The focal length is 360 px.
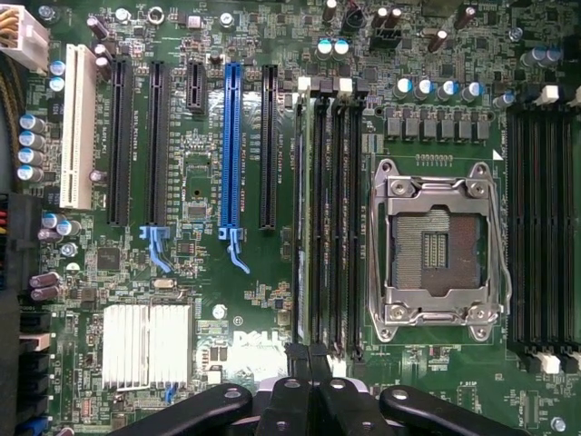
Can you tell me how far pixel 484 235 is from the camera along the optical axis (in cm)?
20.6

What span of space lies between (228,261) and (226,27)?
135 millimetres

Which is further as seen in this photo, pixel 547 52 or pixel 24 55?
pixel 547 52

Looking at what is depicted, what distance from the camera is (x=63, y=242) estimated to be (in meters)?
0.196

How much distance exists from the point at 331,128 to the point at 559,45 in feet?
0.494

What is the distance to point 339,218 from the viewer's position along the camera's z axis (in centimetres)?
20.3

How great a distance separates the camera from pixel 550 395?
0.681 feet

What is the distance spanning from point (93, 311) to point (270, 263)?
101mm

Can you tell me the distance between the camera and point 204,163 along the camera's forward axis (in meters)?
0.202

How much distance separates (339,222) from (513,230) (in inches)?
4.03

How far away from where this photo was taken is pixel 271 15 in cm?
20.7

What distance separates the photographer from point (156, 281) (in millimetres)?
198

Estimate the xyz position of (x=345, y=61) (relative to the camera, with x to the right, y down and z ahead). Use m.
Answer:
(0.033, -0.094, 0.208)

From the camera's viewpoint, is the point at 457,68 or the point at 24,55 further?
the point at 457,68

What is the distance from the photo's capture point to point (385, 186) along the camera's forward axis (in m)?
0.204

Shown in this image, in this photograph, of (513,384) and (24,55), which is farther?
(513,384)

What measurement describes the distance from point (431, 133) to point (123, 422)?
0.237 metres

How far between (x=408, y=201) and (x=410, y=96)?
0.207 ft

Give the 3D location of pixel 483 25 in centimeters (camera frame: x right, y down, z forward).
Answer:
(11.7, -11.8, 21.3)

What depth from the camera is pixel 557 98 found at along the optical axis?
0.194 metres

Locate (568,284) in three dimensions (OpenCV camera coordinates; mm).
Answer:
(163, 37, 206)
